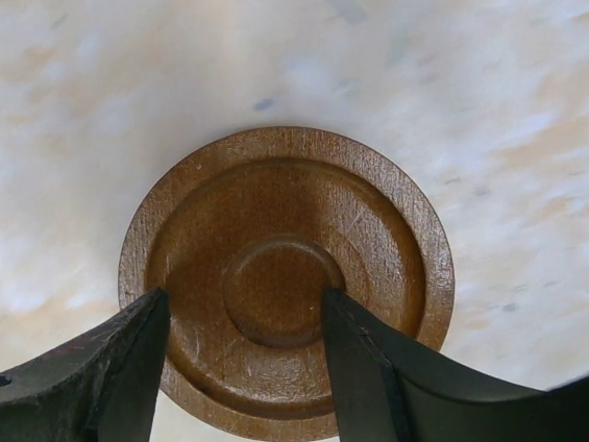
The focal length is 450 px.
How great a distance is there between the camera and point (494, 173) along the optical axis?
0.151 meters

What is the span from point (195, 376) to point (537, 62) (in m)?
0.152

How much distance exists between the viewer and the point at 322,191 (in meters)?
0.148

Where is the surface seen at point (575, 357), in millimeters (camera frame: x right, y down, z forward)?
(99, 48, 165)

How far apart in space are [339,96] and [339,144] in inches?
0.59

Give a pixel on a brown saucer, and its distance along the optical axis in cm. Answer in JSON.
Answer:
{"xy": [286, 283], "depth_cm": 15.3}

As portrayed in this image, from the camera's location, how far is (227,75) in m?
0.142

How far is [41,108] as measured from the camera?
5.61 inches

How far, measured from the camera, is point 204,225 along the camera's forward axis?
0.150 m

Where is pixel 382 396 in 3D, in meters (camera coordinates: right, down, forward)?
(0.015, 0.031, 0.081)

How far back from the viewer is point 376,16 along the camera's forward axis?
140 millimetres

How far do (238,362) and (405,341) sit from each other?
0.258 feet

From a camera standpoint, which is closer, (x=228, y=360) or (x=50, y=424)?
(x=50, y=424)

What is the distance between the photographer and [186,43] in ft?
0.459

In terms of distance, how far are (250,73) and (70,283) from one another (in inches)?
3.80

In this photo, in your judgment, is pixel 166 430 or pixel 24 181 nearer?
pixel 24 181

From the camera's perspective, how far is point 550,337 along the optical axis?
0.163 m

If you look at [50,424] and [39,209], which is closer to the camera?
[50,424]
